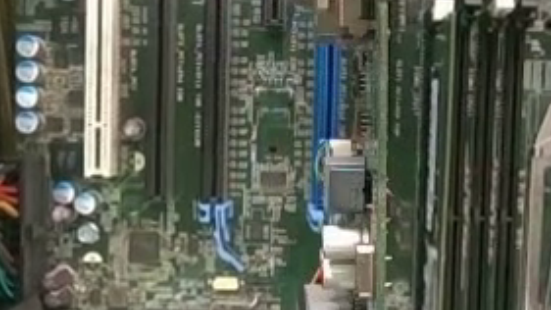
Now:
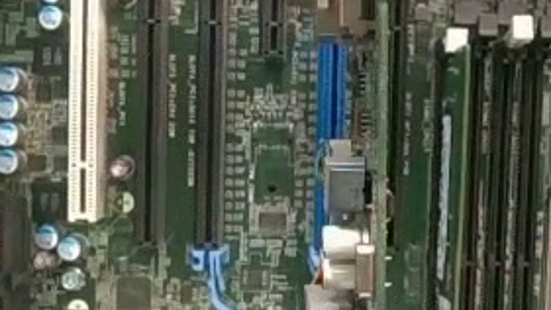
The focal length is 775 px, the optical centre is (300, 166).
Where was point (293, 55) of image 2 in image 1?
[292, 25]
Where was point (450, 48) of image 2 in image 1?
[437, 16]
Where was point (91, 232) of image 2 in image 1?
[104, 189]
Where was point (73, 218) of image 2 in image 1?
[89, 174]
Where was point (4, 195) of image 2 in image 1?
[24, 154]
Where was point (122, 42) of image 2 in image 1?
[134, 12]
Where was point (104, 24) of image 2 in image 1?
out of view
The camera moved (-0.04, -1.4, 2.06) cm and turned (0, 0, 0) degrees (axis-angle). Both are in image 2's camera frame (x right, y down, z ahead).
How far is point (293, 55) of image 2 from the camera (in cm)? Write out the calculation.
Same point in image 1: (292, 25)
Lens distortion: small
With the camera's turn undone = (292, 25) rotated by (0, 0, 0) degrees = (292, 25)
Shift in y = 25 - 55 = -30 px
Pixels from centre = 25 - 166 = -141 px
Depth = (focal length * move down - pixels from centre * move ahead) / shift = (775 * (-1.4) - (-141) * 2.06) / (-30) = (-1085 - (-290.46)) / (-30) = -794.54 / (-30) = 26.5 cm
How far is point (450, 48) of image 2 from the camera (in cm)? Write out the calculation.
Same point in image 1: (437, 16)
Lens distortion: small
With the camera's turn undone = (437, 16) rotated by (0, 0, 0) degrees = (437, 16)
Shift in y = 16 - 48 = -32 px
Pixels from centre = 16 - 166 = -150 px
Depth = (focal length * move down - pixels from centre * move ahead) / shift = (775 * (-1.4) - (-150) * 2.06) / (-32) = (-1085 - (-309)) / (-32) = -776 / (-32) = 24.2 cm
